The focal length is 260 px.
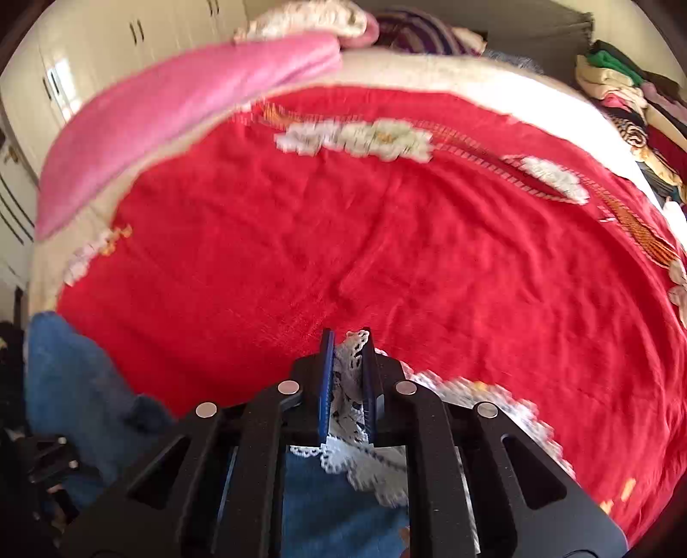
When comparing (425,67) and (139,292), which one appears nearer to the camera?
(139,292)

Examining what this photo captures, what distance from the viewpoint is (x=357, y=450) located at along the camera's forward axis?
10.7 cm

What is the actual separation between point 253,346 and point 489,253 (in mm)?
185

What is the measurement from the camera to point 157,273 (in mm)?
205

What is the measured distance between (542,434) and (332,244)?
0.658 feet

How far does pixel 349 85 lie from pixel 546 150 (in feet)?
1.306

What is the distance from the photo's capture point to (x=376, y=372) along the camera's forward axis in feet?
0.287

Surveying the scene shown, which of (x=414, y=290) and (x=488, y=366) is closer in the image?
(x=488, y=366)

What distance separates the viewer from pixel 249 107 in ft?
1.361

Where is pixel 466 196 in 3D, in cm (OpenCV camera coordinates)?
(11.2, -7.1, 21.5)

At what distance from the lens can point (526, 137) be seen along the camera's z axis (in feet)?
0.980

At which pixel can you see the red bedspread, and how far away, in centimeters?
[385, 235], 20.0 centimeters

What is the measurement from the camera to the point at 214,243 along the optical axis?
21.3 centimetres

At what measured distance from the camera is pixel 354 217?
0.214 metres

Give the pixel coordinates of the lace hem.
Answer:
[348,387]

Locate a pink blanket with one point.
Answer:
[172,112]

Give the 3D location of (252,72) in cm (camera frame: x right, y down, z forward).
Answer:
(-23.1, -51.1, 49.8)

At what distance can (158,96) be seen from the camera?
0.405 metres

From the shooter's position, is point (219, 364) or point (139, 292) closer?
point (219, 364)

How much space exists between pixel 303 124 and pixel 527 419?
422 mm
